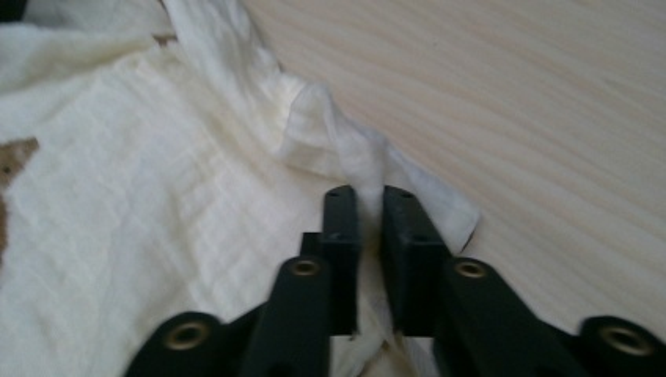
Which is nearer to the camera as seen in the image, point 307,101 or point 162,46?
point 307,101

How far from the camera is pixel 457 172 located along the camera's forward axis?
0.480 feet

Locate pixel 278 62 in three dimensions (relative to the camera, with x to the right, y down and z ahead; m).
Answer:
(-0.028, -0.067, 0.180)

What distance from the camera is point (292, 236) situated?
0.372 feet

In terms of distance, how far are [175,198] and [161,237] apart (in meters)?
0.02

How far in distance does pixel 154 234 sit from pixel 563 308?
142 mm

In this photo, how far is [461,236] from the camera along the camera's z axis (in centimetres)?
11.4

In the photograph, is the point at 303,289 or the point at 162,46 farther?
the point at 162,46

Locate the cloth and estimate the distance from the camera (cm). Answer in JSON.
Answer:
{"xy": [157, 179], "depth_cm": 13.1}

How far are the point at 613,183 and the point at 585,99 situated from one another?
4.8 centimetres

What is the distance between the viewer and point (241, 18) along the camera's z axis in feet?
0.61

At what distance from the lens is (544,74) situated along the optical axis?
176mm

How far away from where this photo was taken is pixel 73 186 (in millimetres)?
143

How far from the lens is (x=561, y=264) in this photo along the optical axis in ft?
0.41

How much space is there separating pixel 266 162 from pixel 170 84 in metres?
0.07

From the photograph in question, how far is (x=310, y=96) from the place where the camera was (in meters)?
0.14

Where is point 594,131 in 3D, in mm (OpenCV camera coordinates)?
(121, -27, 157)

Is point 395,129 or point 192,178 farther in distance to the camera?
point 395,129
